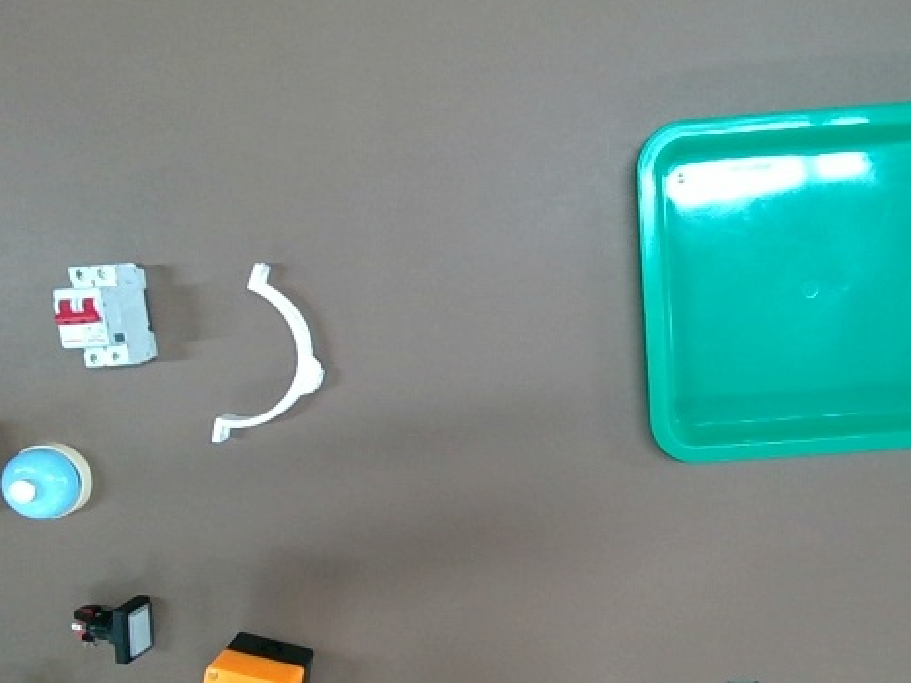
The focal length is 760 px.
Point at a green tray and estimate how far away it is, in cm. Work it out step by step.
Location: (857, 267)
Edge pixels: (853, 108), (877, 448)
Size in pixels = sqrt((877 - 853)**2 + (448 - 108)**2) = 341 px
Actual size ~ 26.4 cm
Distance from the camera = focal length * actual size / size in pixels = 760 * 26.4 / 341 = 58.8 cm
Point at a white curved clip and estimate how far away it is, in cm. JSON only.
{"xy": [308, 374], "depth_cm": 61.1}
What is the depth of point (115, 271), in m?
0.579
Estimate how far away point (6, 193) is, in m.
0.602
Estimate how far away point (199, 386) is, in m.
0.630
